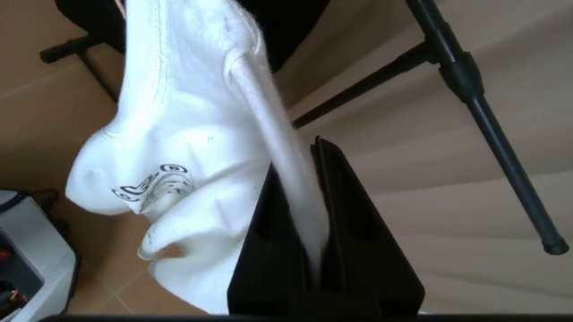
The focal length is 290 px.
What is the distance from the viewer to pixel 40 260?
812 mm

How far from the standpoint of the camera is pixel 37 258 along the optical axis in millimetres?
808

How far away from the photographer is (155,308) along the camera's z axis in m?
1.123

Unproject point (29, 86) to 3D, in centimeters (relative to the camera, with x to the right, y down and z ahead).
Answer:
(-95.7, -28.5, 107.9)

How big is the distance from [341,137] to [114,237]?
91.9cm

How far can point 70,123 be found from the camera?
3.690 feet

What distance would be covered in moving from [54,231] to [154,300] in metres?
0.477

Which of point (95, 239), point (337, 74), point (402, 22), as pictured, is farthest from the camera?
point (95, 239)

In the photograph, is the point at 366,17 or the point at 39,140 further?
the point at 39,140

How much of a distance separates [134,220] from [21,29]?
33.64 inches

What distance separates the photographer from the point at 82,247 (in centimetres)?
103.4

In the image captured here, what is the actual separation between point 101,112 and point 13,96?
10.87 inches

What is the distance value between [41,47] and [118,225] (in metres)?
0.763

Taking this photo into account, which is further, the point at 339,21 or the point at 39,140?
the point at 39,140

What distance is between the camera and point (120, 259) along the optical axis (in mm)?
1092

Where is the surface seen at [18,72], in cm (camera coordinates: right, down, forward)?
(-99.3, -33.6, 107.1)

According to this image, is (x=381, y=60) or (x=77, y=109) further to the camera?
(x=77, y=109)

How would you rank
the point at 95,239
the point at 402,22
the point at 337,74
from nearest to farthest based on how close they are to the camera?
the point at 402,22
the point at 337,74
the point at 95,239

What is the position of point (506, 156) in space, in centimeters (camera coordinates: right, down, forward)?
(25.6, -0.6, 32.9)

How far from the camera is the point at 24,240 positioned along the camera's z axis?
2.632ft

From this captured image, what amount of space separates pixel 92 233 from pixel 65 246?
8.55 inches

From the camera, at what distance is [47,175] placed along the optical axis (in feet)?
3.456

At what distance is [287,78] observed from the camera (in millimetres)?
931
